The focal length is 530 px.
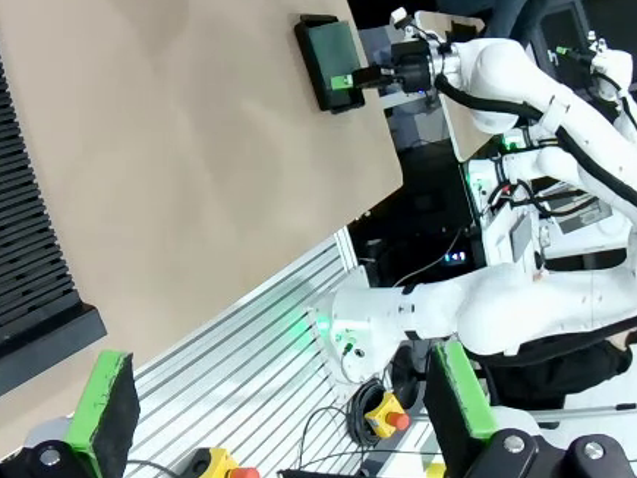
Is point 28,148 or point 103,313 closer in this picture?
point 28,148

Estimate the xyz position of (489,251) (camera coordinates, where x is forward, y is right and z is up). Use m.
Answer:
(2.092, 0.698, -0.055)

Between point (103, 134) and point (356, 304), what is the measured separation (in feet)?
2.266

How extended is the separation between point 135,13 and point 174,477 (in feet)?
2.163

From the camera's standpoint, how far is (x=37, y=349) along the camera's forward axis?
0.409m

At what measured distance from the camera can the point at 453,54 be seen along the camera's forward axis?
88.2cm

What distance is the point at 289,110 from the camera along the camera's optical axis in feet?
2.804

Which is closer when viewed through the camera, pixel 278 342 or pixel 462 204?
pixel 278 342

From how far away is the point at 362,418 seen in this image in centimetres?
116.7

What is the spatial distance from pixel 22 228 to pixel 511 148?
2364 mm

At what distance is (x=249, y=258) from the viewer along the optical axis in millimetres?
730

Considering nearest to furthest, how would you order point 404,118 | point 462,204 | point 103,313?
point 103,313
point 462,204
point 404,118

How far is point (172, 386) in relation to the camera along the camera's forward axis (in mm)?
767

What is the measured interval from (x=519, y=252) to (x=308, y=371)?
173.4 cm

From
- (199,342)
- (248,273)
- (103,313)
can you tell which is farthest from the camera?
(199,342)

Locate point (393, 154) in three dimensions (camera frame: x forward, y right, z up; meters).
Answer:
(1.155, 0.166, 0.184)

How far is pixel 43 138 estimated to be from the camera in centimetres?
48.8

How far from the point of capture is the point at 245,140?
0.757 meters

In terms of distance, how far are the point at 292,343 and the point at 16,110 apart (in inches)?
27.35

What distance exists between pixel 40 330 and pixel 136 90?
12.44 inches

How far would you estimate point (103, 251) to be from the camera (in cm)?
53.7

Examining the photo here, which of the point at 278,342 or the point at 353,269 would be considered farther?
the point at 353,269

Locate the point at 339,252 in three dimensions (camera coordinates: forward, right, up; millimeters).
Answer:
(1195, 46, -32)
